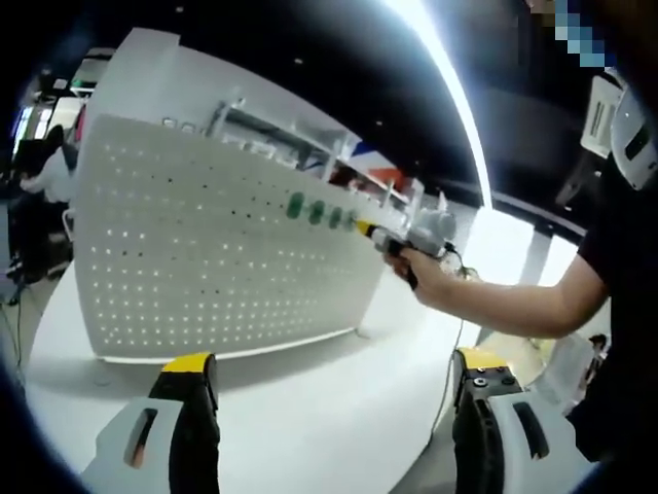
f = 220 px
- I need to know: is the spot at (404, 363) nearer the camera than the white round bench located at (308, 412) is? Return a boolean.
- false
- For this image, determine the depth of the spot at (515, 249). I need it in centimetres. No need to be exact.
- The spot at (515, 249) sits about 383 cm away.
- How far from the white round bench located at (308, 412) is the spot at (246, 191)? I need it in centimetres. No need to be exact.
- It's about 37 cm.
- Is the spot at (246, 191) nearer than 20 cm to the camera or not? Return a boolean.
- false
